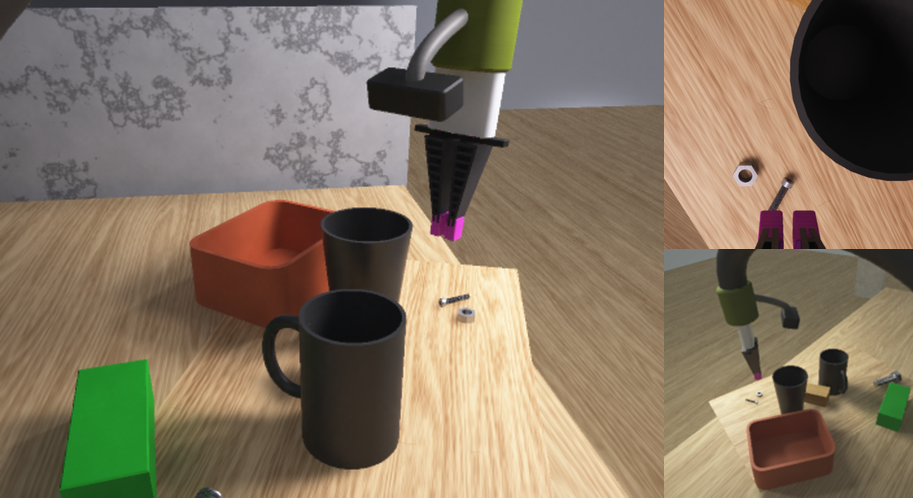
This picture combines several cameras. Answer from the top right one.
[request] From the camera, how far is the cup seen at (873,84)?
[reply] Around 21.2 cm.
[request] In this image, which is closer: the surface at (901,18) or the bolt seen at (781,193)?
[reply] The surface at (901,18).
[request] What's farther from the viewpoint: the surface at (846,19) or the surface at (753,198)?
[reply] The surface at (753,198).
